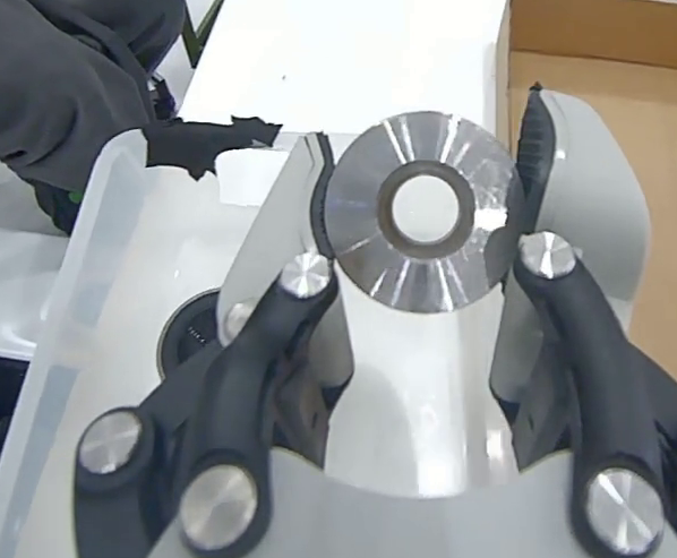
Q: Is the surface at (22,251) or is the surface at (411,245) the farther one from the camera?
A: surface at (22,251)
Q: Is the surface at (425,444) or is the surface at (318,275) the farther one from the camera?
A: surface at (425,444)
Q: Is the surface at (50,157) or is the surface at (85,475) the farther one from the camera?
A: surface at (50,157)
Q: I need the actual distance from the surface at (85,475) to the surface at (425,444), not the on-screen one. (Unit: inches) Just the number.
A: 9.9
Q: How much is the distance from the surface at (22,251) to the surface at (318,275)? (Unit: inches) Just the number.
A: 25.6
